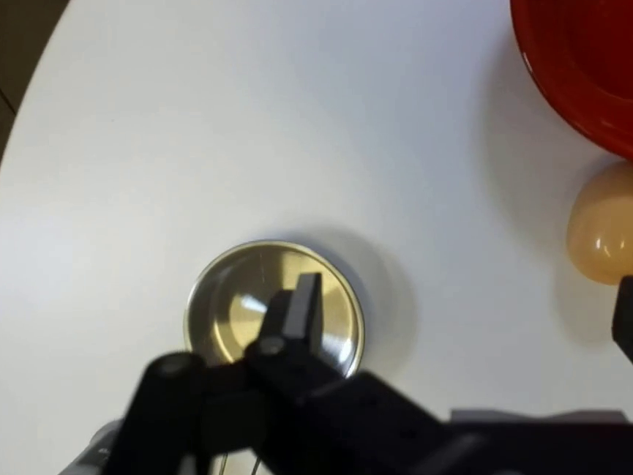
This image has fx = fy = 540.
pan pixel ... (219, 299)
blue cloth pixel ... blue cloth not found
